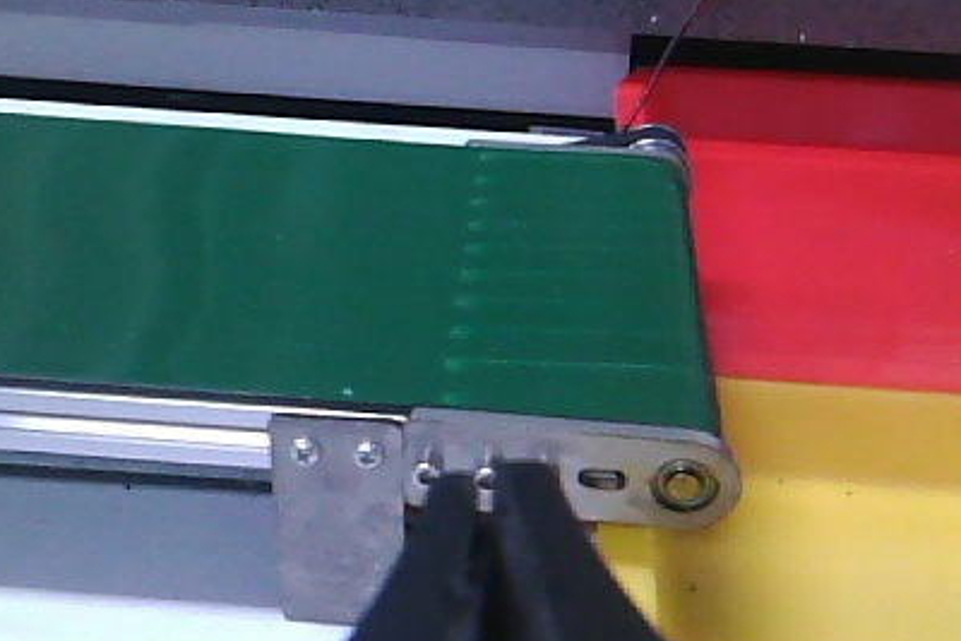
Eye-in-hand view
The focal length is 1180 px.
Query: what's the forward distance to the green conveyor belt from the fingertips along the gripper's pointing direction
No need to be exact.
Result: around 23 cm
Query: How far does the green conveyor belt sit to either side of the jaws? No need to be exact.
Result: left 12 cm
